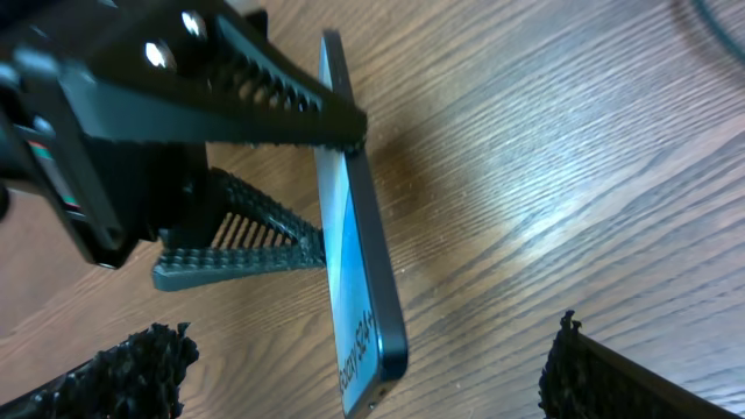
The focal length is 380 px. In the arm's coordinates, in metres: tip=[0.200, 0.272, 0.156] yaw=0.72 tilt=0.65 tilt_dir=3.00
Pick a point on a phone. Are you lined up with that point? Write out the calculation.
Phone: pixel (366, 306)
Going straight down, the gripper lands at: (374, 343)
Offset right in the picture ≈ -0.007 m
Offset up in the picture ≈ 0.007 m
Picture right, in the arm's axes = (cos(yaw), sin(yaw)) = (cos(0.72), sin(0.72)) = (0.752, 0.659)
Picture up, in the arm's axes = (-sin(yaw), cos(yaw)) = (-0.659, 0.752)
Move = offset right × picture right + offset up × picture up = -0.007 × (0.752, 0.659) + 0.007 × (-0.659, 0.752) = (-0.010, 0.001) m
Target = tip + move = (0.200, 0.272) + (-0.010, 0.001) = (0.190, 0.273) m
Length of the move = √((-0.010)² + 0.001²) = 0.010 m
Lined up (within 0.02 m)? 0.010 < 0.02, so yes
